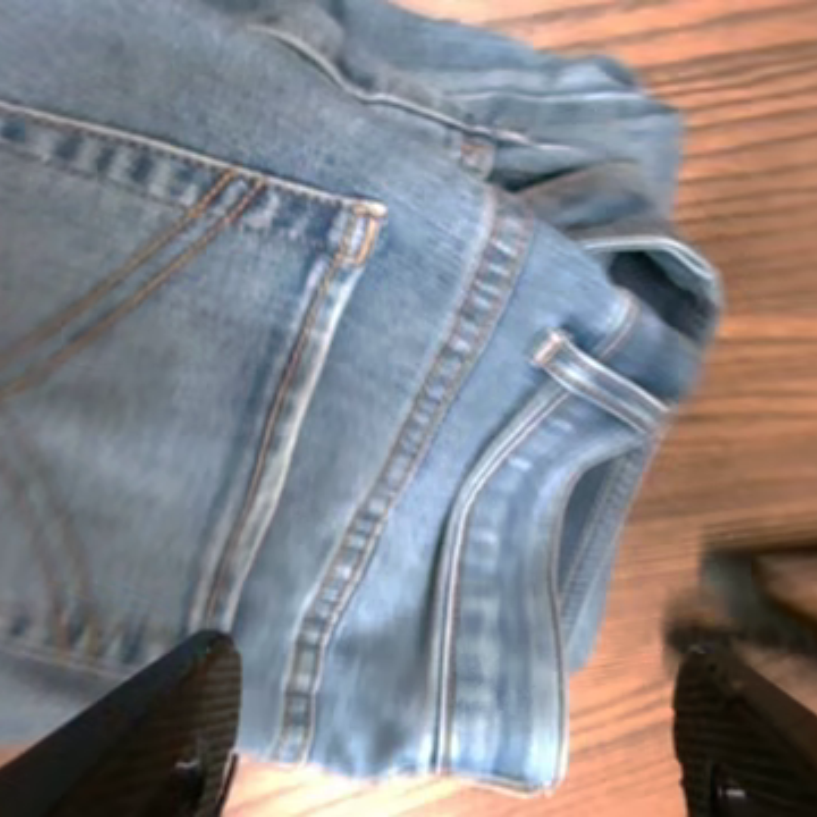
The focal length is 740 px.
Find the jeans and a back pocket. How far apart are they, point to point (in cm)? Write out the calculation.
Jeans: pixel (316, 296), depth ≈ 22.7 cm
Back pocket: pixel (139, 271), depth ≈ 22.0 cm
Gap in the image plane ≈ 5.2 cm
Depth gap = 22.7 - 22.0 = 0.7 cm
Straight-line distance = √(gap in the image plane² + depth gap²) = √(5.2² + 0.7²) = 5.2 cm
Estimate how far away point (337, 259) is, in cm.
22.4
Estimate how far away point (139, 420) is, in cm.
23.2
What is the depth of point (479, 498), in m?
0.26
